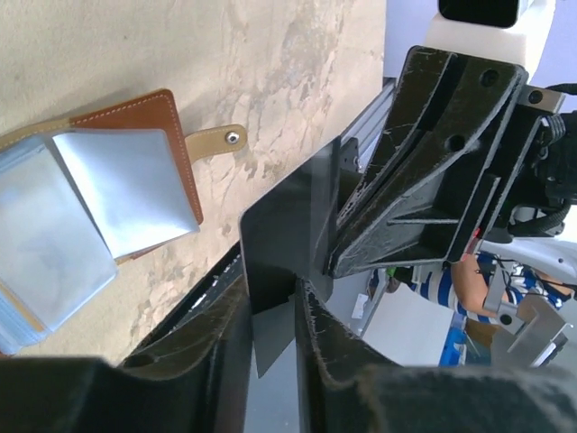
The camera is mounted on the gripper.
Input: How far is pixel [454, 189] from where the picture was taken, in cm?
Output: The depth is 19.3 cm.
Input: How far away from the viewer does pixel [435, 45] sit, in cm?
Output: It's about 20.0 cm away.
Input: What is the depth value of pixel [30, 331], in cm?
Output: Looks like 20.9 cm.
